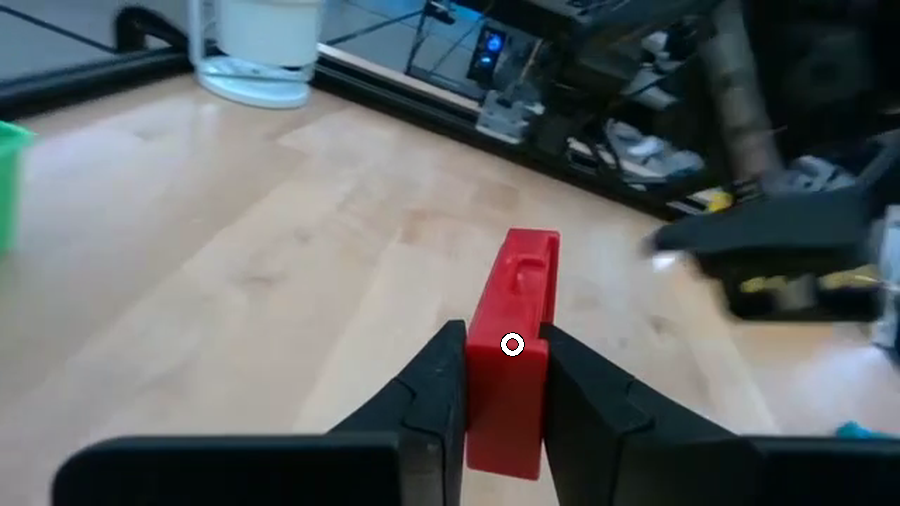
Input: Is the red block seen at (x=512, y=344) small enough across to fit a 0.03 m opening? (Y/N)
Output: Y
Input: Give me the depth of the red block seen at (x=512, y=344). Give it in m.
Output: 0.085 m from the camera.
